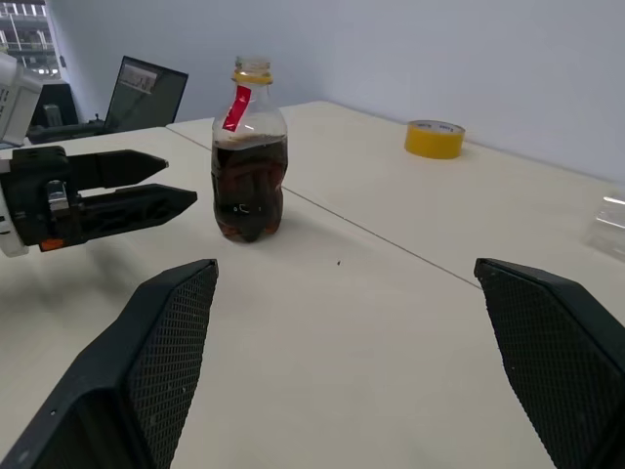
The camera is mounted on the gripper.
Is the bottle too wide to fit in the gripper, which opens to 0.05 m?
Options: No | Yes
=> Yes
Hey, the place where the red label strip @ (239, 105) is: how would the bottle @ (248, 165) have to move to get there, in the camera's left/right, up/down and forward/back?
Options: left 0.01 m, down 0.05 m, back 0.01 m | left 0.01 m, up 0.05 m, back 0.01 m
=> left 0.01 m, up 0.05 m, back 0.01 m
